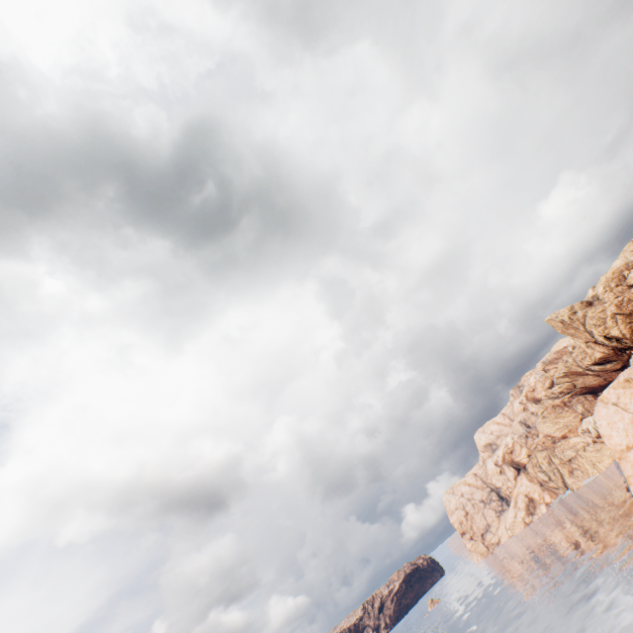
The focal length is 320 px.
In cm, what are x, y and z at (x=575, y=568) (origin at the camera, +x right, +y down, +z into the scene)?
(5271, 5130, 6450)

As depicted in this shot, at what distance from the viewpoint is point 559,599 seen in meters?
58.4

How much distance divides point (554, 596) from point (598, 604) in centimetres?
1619

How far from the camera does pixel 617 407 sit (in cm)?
4031

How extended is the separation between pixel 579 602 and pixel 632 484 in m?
31.5

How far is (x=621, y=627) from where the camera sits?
40.6 m

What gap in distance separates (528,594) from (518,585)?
11727 millimetres

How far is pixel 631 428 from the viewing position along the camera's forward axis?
127 feet

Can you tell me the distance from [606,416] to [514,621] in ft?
176

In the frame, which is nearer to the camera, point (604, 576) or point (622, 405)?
point (622, 405)

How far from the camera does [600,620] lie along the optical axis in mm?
44781

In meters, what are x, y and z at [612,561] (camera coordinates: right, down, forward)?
(52.32, 43.24, 55.91)

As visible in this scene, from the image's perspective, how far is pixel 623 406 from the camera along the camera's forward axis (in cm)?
3959

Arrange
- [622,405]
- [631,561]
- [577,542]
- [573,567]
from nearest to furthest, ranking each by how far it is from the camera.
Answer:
[622,405], [631,561], [573,567], [577,542]

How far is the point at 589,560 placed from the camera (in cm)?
6259

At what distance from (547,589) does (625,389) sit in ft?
180

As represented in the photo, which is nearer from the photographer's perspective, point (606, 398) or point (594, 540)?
point (606, 398)

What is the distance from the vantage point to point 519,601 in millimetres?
70688

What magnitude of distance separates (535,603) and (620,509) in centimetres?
2985

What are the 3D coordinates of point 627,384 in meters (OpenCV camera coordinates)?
(38.33, 8.35, 39.00)

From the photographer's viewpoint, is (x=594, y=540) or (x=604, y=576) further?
(x=594, y=540)

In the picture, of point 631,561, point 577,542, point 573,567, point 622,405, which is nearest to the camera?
point 622,405

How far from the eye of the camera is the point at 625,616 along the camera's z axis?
4175 centimetres
